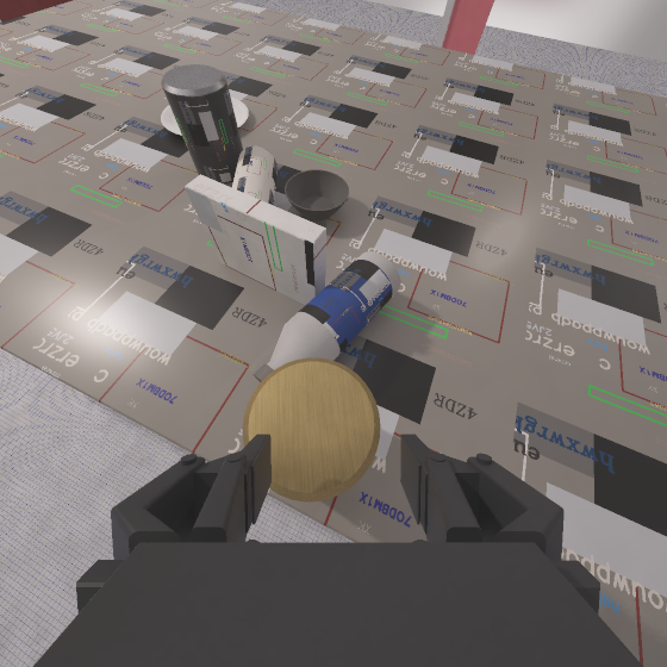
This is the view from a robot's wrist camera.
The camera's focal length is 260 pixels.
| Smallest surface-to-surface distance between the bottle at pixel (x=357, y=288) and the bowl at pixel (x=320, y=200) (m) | 0.087 m |
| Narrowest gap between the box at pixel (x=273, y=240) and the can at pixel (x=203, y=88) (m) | 0.135 m |
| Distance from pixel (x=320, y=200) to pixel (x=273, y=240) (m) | 0.186 m |
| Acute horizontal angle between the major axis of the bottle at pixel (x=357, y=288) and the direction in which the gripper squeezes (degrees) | 50° |
